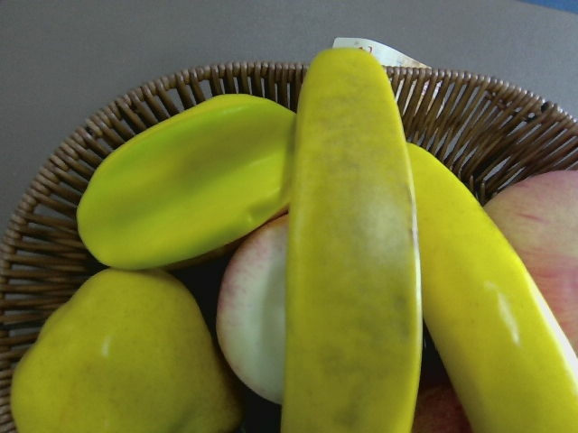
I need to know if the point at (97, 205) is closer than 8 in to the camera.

Yes

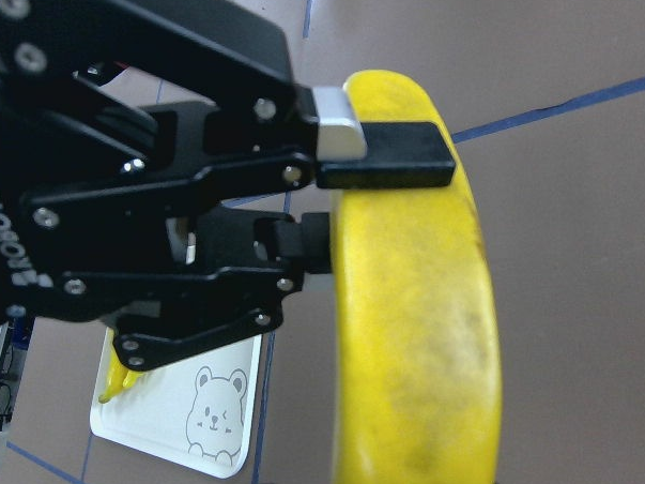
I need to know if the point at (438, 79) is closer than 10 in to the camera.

No

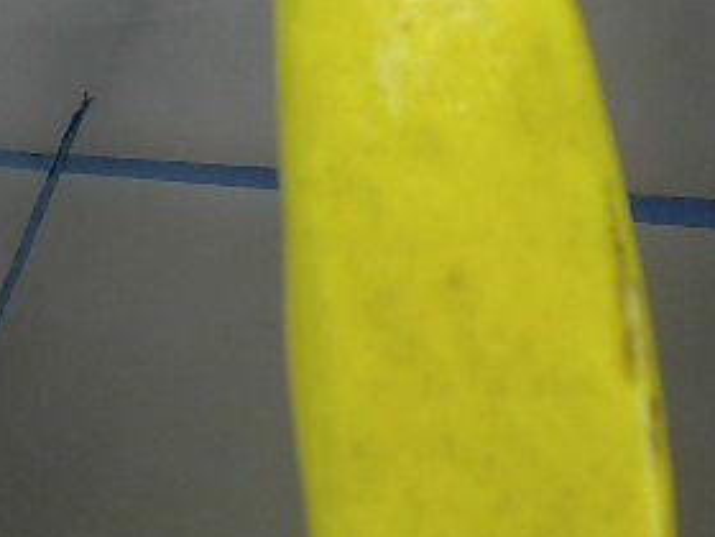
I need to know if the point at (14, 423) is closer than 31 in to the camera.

Yes

